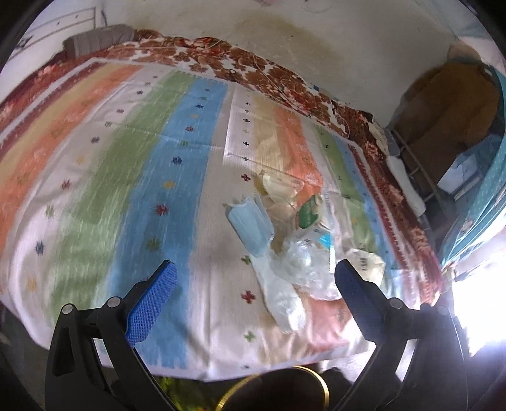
(1) Suppose the barcode leans over sideways onto the blue face mask. Which side of the barcode should be propped, left or right, camera's view?
(A) left
(B) right
Solution: (A)
(2) If a cursor that belongs on the blue face mask sat on the barcode instead, which way would it be off, left or right?
(A) right
(B) left
Solution: (A)
